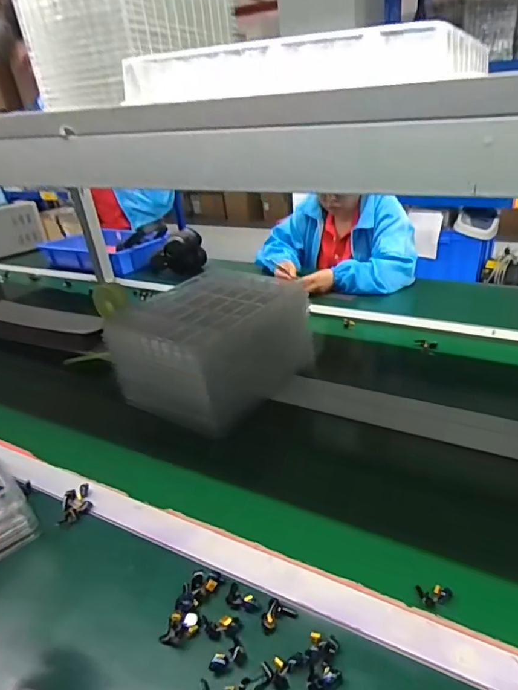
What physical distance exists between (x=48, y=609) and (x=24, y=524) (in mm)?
107

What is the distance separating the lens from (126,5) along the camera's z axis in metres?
0.75

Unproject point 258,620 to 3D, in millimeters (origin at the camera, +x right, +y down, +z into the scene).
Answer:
(0, 286, 456)

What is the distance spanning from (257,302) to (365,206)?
67.0cm

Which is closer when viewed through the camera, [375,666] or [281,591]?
[375,666]

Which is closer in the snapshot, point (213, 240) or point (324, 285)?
point (324, 285)

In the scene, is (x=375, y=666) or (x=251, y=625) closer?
(x=375, y=666)

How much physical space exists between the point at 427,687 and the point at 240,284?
2.278 feet

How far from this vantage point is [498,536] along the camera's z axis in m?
0.80

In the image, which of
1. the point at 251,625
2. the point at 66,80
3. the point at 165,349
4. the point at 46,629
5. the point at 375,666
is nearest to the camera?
the point at 375,666

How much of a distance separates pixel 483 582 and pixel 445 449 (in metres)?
0.25

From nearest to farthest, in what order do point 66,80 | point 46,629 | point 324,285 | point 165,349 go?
point 46,629
point 165,349
point 66,80
point 324,285

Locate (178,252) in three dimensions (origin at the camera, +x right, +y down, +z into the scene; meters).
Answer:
(-0.234, -0.268, 1.436)

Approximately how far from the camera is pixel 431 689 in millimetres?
374

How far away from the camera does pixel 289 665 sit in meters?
0.41

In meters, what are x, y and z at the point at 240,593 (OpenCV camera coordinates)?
(-0.019, 0.269, 0.480)

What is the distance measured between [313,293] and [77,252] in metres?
0.83

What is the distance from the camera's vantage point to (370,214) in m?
1.34

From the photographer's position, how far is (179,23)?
832 millimetres

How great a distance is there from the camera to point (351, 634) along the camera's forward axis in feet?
1.42

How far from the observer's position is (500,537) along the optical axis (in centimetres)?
80.1

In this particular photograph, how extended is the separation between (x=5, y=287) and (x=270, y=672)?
1.57m

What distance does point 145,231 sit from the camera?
1594 millimetres
